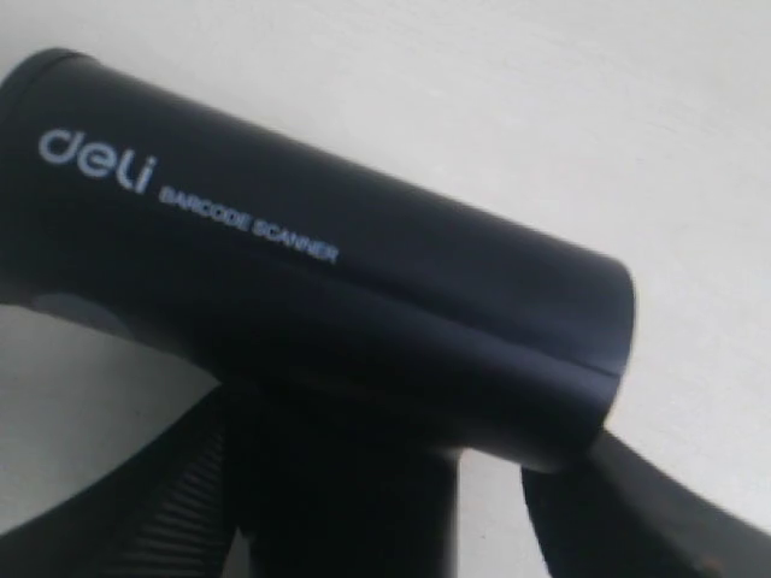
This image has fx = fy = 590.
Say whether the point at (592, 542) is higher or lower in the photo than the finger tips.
lower
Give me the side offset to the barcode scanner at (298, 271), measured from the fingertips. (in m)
left 0.013 m
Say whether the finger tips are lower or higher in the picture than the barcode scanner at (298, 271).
lower
